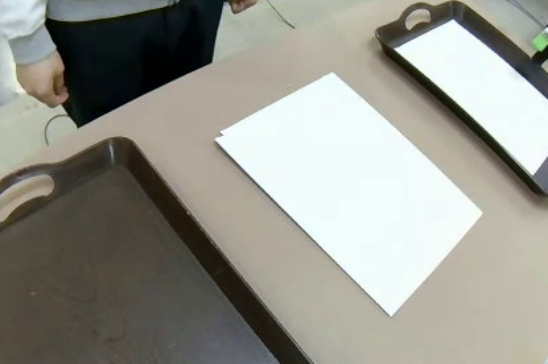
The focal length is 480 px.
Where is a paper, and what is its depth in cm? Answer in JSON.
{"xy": [326, 157], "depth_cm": 59.6}
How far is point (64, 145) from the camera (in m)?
0.54
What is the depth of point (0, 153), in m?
1.48
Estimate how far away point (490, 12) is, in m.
2.49
